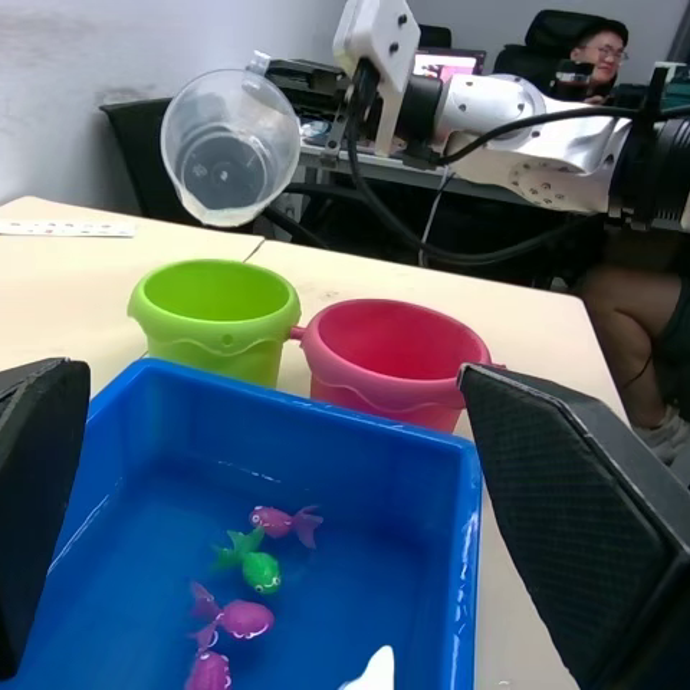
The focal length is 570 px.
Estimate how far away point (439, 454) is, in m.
0.279
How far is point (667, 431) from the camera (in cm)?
113.8
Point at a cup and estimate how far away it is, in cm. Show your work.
Pixel: (232, 148)
Opposite edges: (178, 194), (281, 92)
Size in the image = sqrt((281 - 178)**2 + (194 - 92)**2) = 145 px
True size ~ 9.7 cm
Depth = focal length * true size / size in the image = 570 * 9.7 / 145 = 38.1 cm
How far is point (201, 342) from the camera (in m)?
0.351
